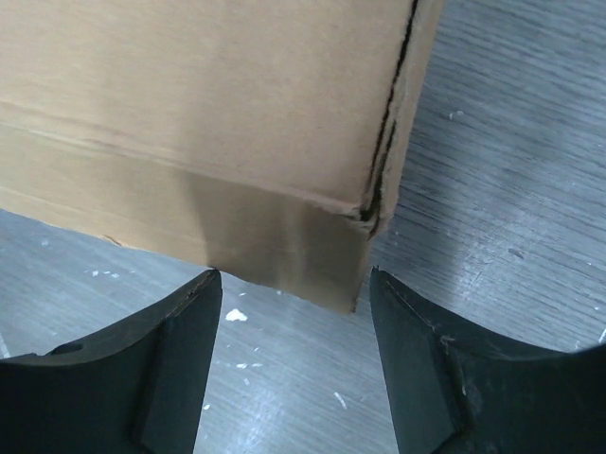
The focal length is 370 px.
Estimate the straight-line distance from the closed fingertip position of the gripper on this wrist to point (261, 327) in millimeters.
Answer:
44

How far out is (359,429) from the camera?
0.591ft

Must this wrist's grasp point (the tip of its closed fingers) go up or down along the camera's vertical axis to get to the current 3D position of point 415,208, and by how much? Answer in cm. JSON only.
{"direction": "up", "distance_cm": 2.7}

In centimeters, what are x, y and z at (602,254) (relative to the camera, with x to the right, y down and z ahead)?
(10.9, 0.8, 13.2)

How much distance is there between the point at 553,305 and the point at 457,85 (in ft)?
0.298

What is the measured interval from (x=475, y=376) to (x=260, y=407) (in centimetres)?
15.6

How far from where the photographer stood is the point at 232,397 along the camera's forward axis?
0.644ft

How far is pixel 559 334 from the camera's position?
14.3cm

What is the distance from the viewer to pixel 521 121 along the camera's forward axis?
0.418 feet

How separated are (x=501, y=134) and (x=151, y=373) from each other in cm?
13.2

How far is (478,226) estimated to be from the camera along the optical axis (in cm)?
14.0

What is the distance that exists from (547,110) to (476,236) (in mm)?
49

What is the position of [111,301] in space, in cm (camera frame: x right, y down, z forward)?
(-10.2, 3.8, 20.1)

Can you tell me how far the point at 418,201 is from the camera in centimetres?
14.4

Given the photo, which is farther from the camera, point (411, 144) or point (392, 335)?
point (411, 144)

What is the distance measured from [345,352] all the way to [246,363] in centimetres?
5.2

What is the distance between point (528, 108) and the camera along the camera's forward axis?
0.126 metres

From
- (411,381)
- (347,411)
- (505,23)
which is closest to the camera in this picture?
(411,381)

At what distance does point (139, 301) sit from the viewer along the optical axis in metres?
0.196

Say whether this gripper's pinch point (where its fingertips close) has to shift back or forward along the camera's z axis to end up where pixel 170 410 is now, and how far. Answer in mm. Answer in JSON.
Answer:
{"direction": "back", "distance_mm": 57}

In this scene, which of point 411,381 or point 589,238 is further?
point 589,238

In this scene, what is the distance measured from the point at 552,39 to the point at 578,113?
2.6 cm

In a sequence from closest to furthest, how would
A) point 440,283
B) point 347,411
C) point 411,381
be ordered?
1. point 411,381
2. point 440,283
3. point 347,411

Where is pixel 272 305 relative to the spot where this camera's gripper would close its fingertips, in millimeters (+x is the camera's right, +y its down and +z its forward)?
(-10, 17, 25)

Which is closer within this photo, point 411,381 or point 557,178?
point 411,381

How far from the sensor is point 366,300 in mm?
161

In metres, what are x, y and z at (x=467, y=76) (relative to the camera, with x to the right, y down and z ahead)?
(0.059, -0.054, 0.128)
